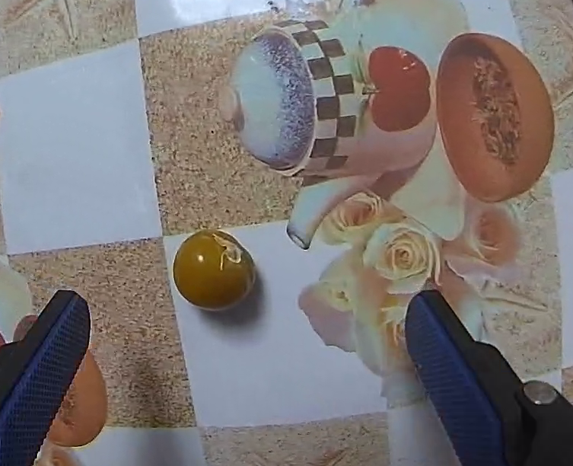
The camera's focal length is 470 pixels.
Input: Estimate how far from the lens the spot at 272,429 is.
[a] 224 mm [b] 147 mm [c] 342 mm
Output: [b] 147 mm
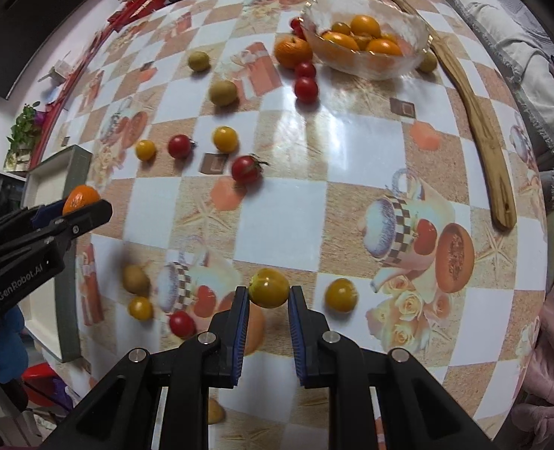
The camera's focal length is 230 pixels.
Input: Estimate how far from the lens the spot at 254,374 is.
[a] 45 mm [b] 82 mm [c] 153 mm
Output: [c] 153 mm
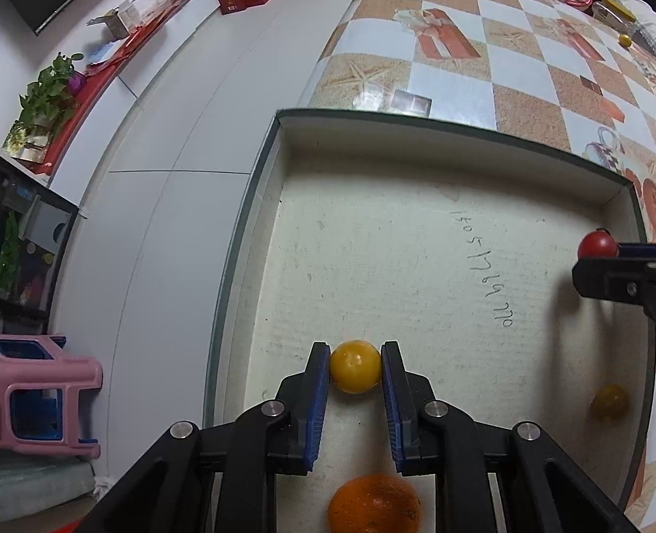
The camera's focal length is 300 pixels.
Input: Estimate how far from the lens the spot at 280,154 is.
[a] 254 mm [b] 146 mm [c] 84 mm
Output: [b] 146 mm
